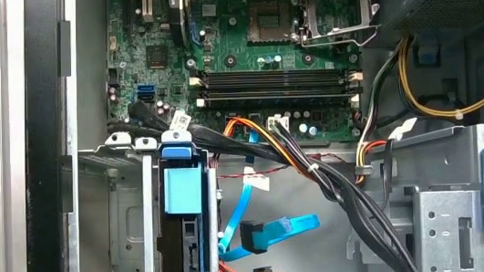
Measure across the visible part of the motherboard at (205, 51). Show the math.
True size ≈ 24.3 cm
Opposite edges: (108, 51), (359, 51)
Size in pixels = 359 - 108 = 251 px
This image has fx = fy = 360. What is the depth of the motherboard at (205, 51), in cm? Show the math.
Depth = focal length * true size / size in pixels = 360 * 24.3 / 251 = 34.9 cm
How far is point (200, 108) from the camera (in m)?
0.349
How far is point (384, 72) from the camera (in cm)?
33.7
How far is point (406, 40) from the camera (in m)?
0.331
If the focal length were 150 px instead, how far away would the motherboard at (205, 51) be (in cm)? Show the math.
Depth = focal length * true size / size in pixels = 150 * 24.3 / 251 = 14.5 cm
